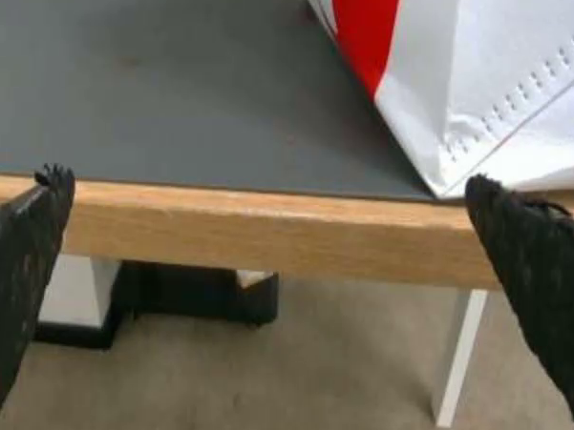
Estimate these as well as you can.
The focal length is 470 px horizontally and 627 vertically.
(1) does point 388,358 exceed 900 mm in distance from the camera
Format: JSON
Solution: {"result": true}
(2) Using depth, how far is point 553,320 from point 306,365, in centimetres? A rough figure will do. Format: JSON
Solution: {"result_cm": 113}
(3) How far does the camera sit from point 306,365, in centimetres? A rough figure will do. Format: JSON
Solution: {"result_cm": 120}
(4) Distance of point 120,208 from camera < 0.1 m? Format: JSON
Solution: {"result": false}
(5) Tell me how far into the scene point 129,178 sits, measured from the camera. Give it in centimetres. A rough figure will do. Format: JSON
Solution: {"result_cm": 22}
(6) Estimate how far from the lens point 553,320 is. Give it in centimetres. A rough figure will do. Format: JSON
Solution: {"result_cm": 10}
